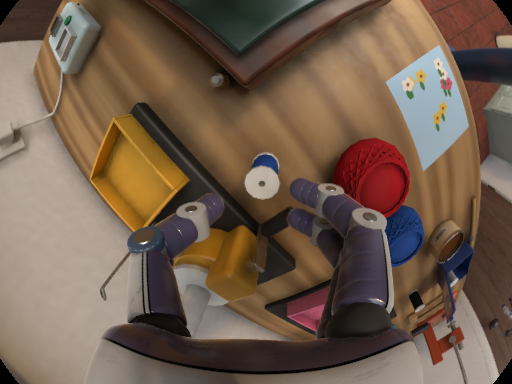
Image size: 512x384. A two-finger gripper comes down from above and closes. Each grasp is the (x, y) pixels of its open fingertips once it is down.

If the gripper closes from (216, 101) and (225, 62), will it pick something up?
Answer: Yes

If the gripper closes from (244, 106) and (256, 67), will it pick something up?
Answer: No

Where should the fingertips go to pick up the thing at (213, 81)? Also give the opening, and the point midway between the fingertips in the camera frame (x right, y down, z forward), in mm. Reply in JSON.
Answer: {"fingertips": [[213, 97], [229, 65]], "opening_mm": 37, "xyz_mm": [-35, -112, 161]}

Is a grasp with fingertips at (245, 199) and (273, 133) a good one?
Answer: Yes

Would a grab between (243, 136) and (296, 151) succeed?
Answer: No

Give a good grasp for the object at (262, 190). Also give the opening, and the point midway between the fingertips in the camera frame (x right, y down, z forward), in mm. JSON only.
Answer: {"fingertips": [[239, 166], [289, 176]], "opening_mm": 52, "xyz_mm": [9, -20, 182]}

